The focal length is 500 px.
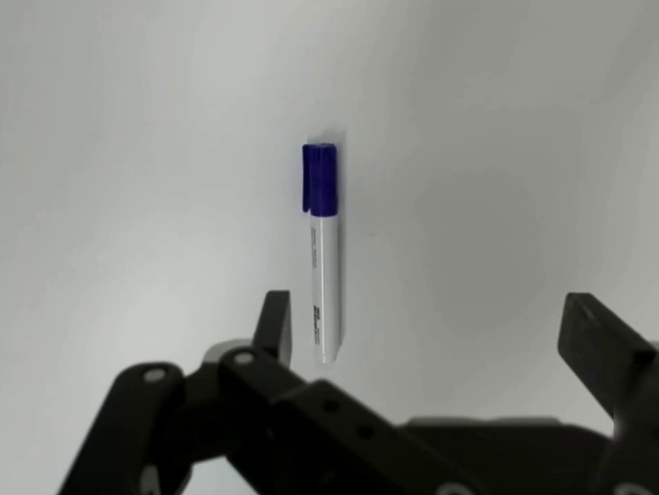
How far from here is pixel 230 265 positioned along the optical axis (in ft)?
0.998

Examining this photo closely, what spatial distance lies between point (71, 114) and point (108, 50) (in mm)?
41

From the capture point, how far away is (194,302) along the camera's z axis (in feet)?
1.028

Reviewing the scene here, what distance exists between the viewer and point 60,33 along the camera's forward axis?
0.855ft

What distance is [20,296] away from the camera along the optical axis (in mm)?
315

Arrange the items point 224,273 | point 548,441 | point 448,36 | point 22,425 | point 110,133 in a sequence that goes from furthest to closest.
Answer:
point 22,425, point 224,273, point 110,133, point 448,36, point 548,441

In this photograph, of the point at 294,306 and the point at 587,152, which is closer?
the point at 587,152

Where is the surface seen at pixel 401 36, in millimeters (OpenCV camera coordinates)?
(37, -107, 257)

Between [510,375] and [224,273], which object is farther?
[510,375]

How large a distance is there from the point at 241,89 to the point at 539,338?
23.3cm

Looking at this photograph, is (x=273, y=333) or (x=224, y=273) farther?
(x=224, y=273)

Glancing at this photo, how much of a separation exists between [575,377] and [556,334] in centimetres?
3.7

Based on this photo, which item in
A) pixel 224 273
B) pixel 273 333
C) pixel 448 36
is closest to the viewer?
pixel 273 333

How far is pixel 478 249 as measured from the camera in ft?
0.972

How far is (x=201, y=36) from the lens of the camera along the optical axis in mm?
259

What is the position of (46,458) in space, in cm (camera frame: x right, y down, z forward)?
(-20.2, 15.1, 36.1)

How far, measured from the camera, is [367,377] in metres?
0.330

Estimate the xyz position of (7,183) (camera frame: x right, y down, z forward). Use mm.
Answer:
(-184, -36, 290)

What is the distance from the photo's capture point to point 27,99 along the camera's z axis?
0.895 feet

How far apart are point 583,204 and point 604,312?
167mm

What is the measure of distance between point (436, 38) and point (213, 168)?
13.8cm

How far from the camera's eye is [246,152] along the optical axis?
28.0 cm

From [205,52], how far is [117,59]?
0.046 meters
